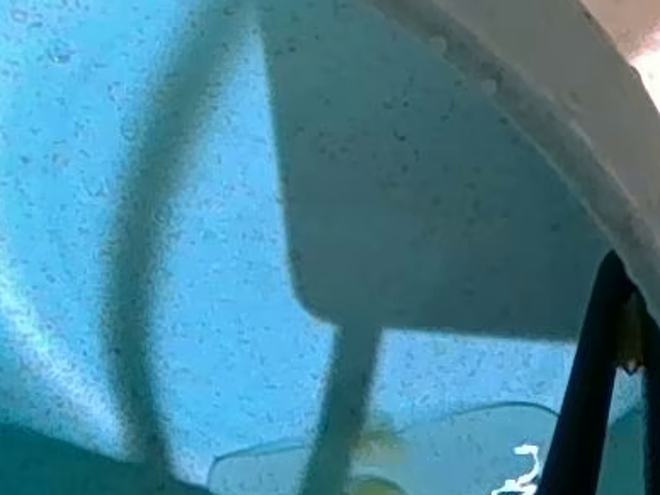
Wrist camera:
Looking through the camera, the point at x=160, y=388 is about 0.180 m away.
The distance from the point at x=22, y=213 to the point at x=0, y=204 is 0.003 m.
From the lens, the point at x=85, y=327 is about 0.177 m away.
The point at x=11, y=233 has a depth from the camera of 0.170 m.
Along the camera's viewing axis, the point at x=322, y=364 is 0.174 m out.
